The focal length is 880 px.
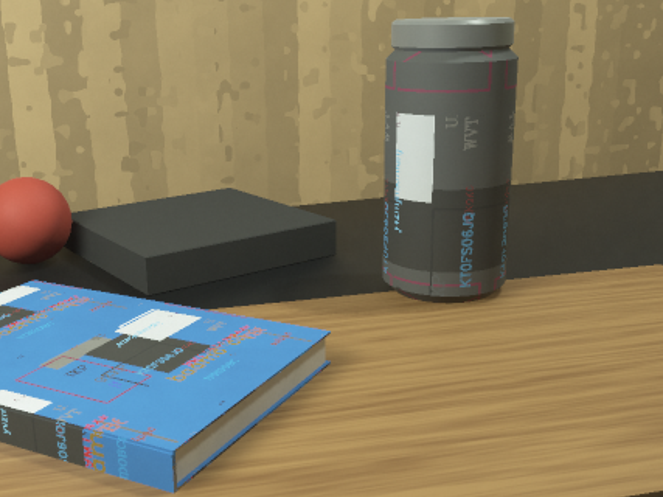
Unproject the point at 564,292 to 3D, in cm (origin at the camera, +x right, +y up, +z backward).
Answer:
(13.0, -2.5, -50.0)

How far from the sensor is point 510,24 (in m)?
0.454

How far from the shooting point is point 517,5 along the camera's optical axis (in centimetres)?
101.2

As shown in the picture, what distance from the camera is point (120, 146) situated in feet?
2.916

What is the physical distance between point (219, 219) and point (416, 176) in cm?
16.6

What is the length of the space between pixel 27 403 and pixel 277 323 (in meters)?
0.124

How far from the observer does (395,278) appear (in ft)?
1.605

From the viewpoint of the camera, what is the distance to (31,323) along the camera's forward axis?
0.409 m

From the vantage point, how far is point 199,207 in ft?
2.013

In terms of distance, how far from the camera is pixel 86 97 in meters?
0.864

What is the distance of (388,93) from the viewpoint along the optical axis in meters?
0.471

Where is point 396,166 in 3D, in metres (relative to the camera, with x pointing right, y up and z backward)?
(0.034, 0.043, -0.472)

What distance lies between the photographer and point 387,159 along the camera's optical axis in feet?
1.580

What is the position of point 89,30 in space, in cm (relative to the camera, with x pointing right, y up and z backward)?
(-23.7, 21.3, -85.0)
